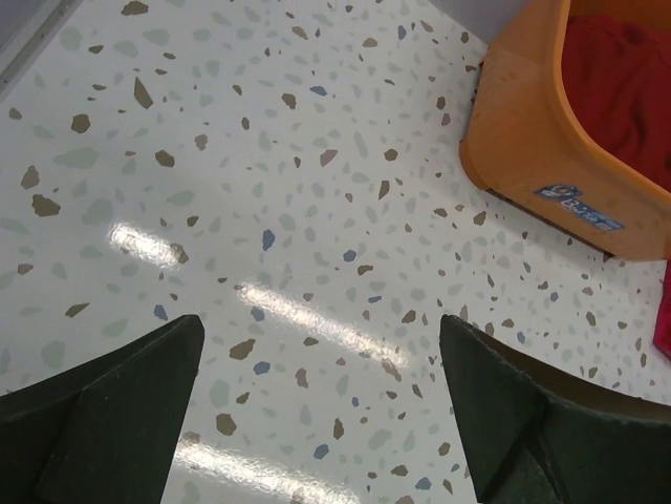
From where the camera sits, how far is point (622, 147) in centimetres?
52.2

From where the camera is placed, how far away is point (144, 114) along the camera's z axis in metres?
0.385

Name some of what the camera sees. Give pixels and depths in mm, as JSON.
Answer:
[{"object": "orange tub", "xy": [545, 158], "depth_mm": 406}]

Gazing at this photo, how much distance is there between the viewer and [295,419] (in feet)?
1.270

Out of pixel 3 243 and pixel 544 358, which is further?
pixel 544 358

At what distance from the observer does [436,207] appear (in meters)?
0.491

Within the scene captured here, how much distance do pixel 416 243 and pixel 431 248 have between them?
2.0 cm

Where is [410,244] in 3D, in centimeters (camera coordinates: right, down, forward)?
(7.8, -1.3, 46.8)

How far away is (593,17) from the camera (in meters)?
0.496

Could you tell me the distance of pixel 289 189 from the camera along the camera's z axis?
1.399 feet

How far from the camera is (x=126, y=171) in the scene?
0.371 meters

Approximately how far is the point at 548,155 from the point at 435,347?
231mm

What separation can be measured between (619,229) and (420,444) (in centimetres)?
34.3

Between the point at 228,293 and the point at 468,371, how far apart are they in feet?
0.999

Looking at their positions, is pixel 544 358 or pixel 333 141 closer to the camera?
pixel 333 141

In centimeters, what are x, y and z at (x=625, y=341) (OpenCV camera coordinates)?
(39.9, 12.2, 57.0)

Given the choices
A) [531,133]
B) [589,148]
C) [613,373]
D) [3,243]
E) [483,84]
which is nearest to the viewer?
[3,243]

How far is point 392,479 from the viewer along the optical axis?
0.412m
